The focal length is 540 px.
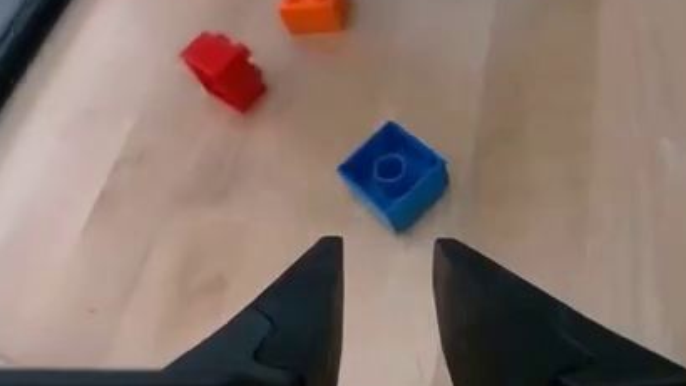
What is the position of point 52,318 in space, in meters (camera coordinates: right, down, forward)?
(-0.137, 0.059, 0.255)

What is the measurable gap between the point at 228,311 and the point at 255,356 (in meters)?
0.175

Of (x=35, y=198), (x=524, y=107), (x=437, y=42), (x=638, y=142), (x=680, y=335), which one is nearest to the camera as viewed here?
(x=680, y=335)

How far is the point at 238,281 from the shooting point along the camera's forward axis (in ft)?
0.775

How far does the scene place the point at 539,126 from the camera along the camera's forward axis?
22.9 centimetres

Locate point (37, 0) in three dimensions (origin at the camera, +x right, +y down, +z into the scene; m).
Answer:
(-0.209, -0.132, 0.362)

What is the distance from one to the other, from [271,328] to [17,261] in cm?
26.3

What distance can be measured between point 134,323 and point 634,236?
208mm

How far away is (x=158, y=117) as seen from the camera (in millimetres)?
299

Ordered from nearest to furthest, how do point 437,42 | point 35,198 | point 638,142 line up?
point 638,142 < point 437,42 < point 35,198

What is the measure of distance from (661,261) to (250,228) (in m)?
0.164

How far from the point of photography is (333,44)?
286mm

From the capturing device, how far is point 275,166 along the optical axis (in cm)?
25.9

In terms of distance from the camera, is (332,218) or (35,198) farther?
(35,198)

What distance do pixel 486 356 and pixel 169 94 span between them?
0.877 ft

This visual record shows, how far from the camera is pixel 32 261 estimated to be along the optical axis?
275mm

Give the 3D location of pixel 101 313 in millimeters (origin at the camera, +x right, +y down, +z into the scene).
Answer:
(-111, 55, 248)

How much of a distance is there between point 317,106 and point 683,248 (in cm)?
16.7

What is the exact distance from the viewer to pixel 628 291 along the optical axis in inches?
7.47

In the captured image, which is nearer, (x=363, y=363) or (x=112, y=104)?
(x=363, y=363)

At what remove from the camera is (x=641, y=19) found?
239mm

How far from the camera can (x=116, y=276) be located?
0.839 feet
